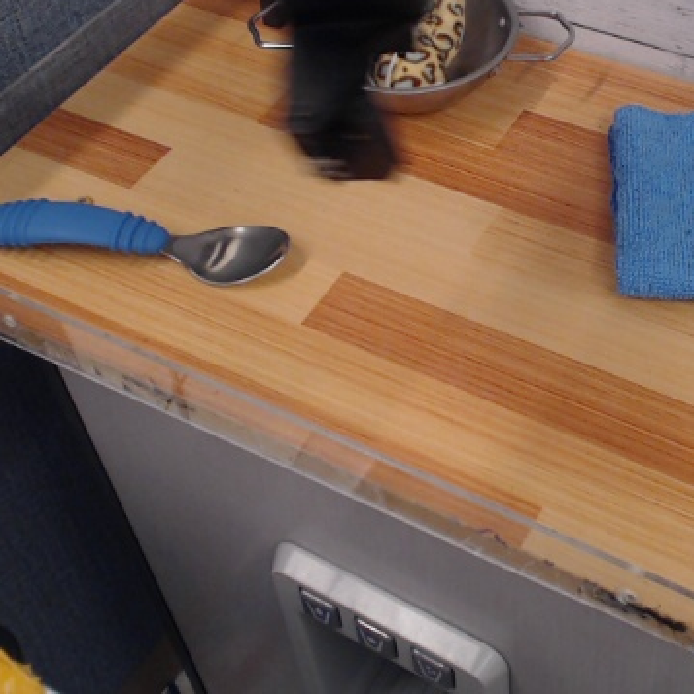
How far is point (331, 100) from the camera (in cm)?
35.3
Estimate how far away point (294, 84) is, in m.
0.345
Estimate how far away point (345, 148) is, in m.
0.370
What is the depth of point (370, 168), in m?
0.398
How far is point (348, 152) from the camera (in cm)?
39.0
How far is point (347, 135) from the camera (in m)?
0.363
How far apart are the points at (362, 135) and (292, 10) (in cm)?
4.3
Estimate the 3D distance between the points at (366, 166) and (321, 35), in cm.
5.9
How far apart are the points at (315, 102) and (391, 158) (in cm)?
5.1
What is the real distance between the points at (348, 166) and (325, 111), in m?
0.048
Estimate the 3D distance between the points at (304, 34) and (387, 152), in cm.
4.9
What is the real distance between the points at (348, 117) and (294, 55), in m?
0.024
